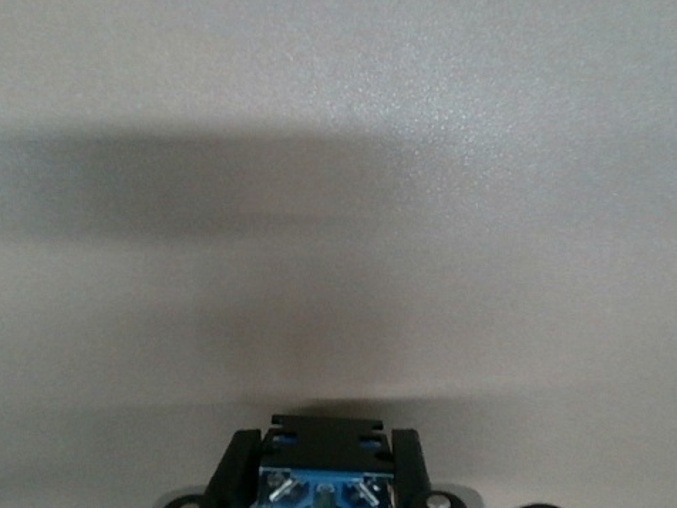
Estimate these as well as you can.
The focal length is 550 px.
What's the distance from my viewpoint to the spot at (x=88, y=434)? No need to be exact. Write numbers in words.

One hundred sixty-two millimetres.

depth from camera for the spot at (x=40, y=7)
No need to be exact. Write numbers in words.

One hundred forty millimetres.

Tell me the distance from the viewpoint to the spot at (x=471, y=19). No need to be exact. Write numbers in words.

One hundred forty-two millimetres.

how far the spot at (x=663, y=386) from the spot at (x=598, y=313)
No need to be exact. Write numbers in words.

Thirty-three millimetres.

